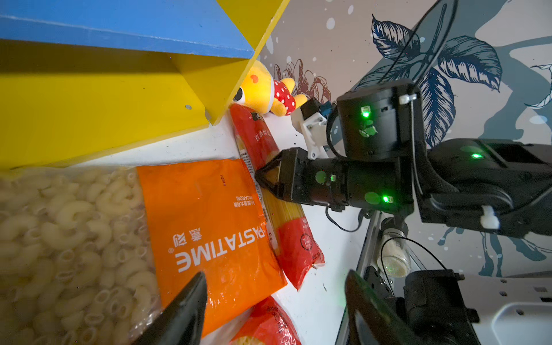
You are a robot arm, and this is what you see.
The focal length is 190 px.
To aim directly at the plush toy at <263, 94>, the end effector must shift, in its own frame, up.
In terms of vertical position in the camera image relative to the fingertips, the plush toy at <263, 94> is further up.
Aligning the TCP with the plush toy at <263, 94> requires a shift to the left.
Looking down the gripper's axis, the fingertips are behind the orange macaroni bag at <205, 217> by 10.9 centimeters.
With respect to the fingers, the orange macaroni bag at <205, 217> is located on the left.
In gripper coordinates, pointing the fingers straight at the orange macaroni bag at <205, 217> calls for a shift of 7.4 centimeters left and 5.4 centimeters down.
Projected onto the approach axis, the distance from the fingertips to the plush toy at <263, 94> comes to 31.9 centimeters.
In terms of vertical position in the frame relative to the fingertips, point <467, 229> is further up.
